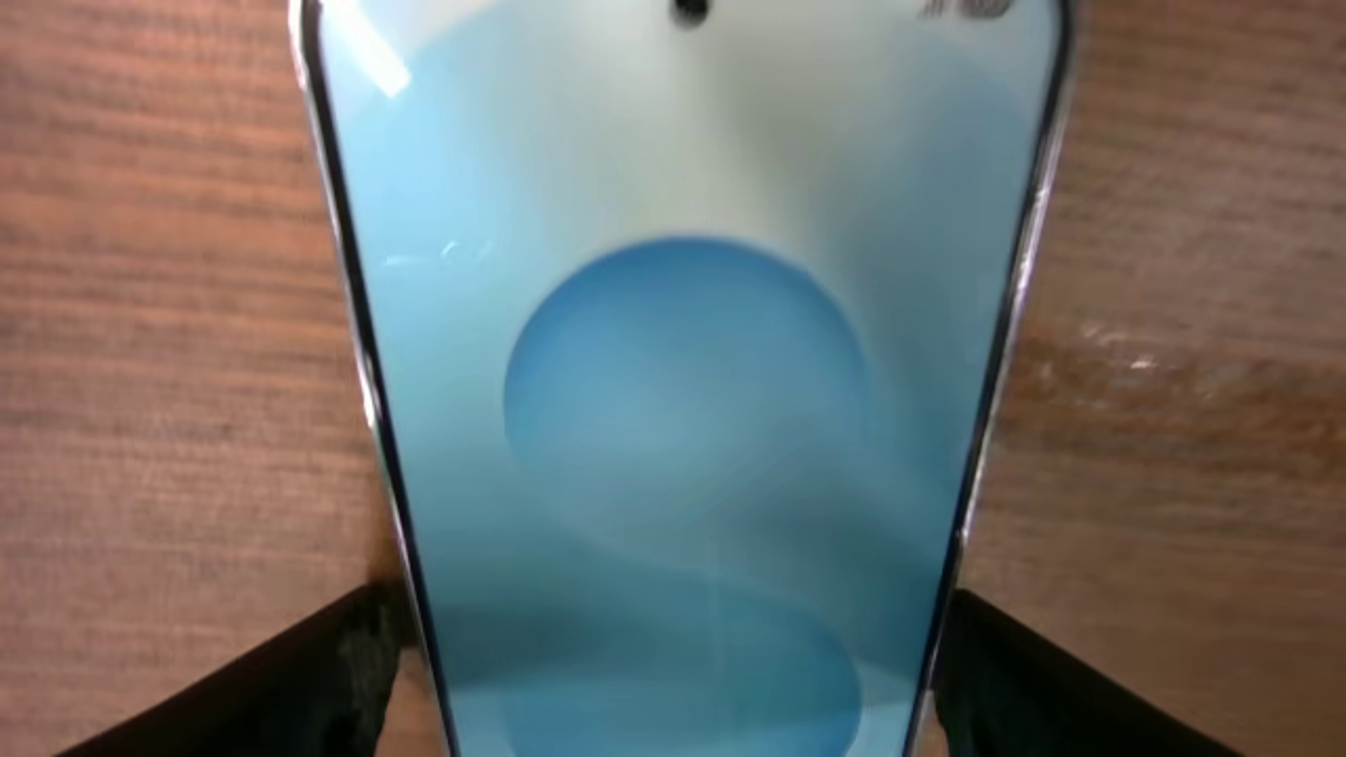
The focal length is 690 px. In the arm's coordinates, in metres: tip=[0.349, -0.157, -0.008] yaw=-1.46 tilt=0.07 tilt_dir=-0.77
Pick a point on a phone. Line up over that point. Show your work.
Phone: pixel (674, 423)
Going straight down, the gripper lands at: (668, 621)
Error right in the picture ≈ 0.000 m
Error up in the picture ≈ 0.031 m
Picture right, in the arm's axes = (cos(yaw), sin(yaw)) = (cos(-1.46), sin(-1.46)) = (0.111, -0.994)
Picture up, in the arm's axes = (-sin(yaw), cos(yaw)) = (0.994, 0.111)
Move = error right × picture right + error up × picture up = 0.000 × (0.111, -0.994) + 0.031 × (0.994, 0.111) = (0.031, 0.003) m
Goal = tip + move = (0.349, -0.157) + (0.031, 0.003) = (0.380, -0.154) m
Length of the move = √(0.031² + 0.003²) = 0.031 m
Lined up before moving (within 0.02 m)? 0.031 ≥ 0.02, so no
